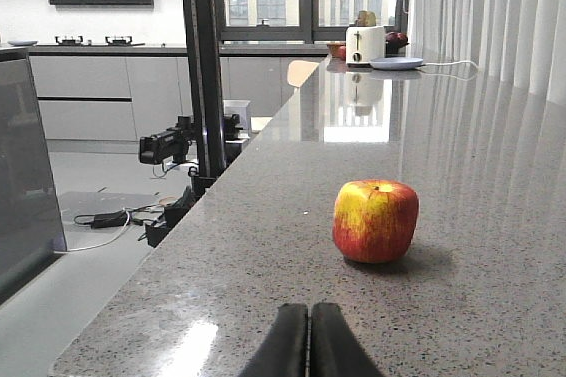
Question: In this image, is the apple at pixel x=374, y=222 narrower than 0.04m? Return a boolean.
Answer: False

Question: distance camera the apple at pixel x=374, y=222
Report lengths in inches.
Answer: Approximately 15.2in.

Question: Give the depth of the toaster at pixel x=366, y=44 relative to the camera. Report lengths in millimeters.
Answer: I'd say 2219mm.

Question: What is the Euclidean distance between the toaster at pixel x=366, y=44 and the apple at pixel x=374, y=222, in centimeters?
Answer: Straight line: 200.0cm.

